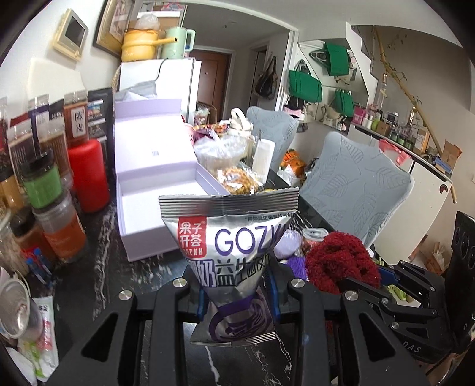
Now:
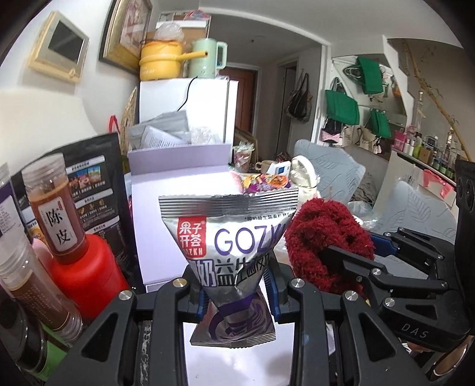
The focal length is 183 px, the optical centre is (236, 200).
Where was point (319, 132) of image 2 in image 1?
[281, 108]
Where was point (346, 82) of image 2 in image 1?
[311, 64]
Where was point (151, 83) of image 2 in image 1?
[131, 63]
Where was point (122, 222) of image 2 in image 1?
[108, 141]
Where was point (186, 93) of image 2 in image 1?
[158, 71]
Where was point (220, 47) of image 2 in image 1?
[189, 34]
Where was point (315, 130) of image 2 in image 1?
[278, 106]
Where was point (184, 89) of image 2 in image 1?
[157, 68]
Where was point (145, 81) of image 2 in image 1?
[125, 62]
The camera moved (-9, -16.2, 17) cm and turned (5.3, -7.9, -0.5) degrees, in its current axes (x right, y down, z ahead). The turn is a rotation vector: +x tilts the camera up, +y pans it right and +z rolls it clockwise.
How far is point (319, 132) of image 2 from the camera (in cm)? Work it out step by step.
Match in image 1: (281, 108)
Lens distortion: too large to triangulate
Depth ≈ 171.9 cm
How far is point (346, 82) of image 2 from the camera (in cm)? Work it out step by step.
Match in image 1: (311, 64)
Lens distortion: too large to triangulate
Depth ≈ 149.2 cm
